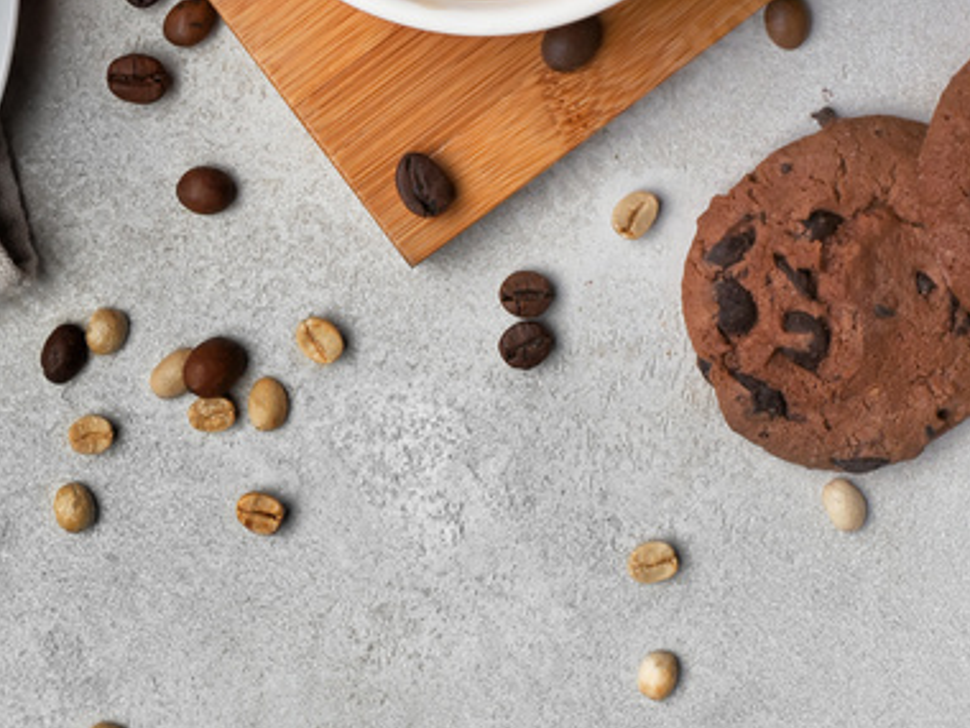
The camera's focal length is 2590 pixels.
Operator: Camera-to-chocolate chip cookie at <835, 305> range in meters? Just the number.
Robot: 0.467
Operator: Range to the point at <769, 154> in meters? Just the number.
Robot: 0.479
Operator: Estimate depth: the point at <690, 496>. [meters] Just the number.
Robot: 0.489
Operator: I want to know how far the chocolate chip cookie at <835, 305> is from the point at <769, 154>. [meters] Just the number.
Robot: 0.031
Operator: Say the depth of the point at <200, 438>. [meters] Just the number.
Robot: 0.490
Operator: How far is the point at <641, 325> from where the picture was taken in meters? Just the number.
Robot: 0.485
